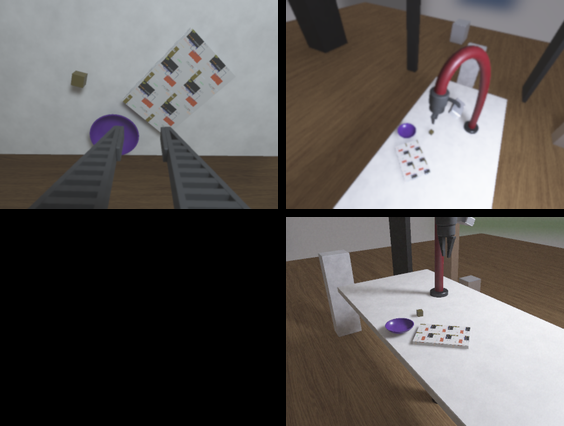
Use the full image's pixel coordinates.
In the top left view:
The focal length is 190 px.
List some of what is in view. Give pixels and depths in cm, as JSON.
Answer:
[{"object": "bowl", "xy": [109, 123], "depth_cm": 40.8}, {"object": "block", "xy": [79, 79], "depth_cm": 34.7}, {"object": "book", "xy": [179, 83], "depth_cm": 35.8}]

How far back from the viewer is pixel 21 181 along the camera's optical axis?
143.9 cm

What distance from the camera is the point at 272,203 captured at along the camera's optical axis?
1.51 m

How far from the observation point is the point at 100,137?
41.8cm

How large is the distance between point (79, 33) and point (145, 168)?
1.20 m

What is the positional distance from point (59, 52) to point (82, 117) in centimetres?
14.2

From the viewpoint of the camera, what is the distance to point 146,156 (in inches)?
52.08

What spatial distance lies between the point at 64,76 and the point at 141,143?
0.22 meters

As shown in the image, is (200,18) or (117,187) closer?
(200,18)

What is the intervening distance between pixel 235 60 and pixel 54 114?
386 mm

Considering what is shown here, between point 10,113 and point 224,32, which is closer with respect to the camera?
point 224,32

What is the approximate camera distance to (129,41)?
339mm

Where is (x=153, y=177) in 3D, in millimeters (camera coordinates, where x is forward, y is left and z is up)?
(1405, -110, -557)

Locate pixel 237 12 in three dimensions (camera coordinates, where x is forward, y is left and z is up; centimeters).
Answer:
(31.7, -17.0, 15.7)

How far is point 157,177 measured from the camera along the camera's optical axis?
55.11 inches

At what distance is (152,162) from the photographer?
1.34m

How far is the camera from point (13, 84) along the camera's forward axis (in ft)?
1.24

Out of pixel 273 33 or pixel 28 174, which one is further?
pixel 28 174
